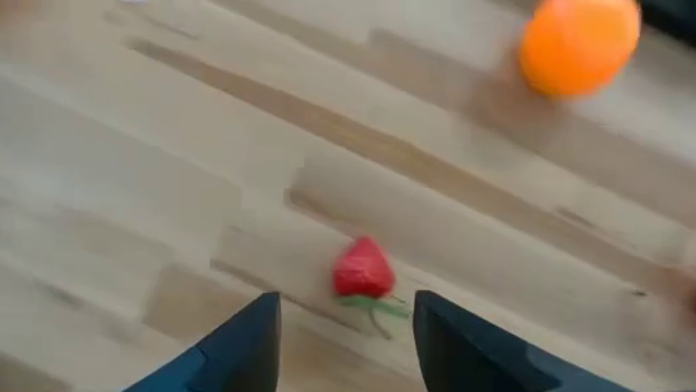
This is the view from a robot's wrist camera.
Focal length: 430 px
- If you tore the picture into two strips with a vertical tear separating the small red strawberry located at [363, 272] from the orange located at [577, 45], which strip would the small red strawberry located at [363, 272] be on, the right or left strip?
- left
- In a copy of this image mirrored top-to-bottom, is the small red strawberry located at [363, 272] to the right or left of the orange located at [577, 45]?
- left
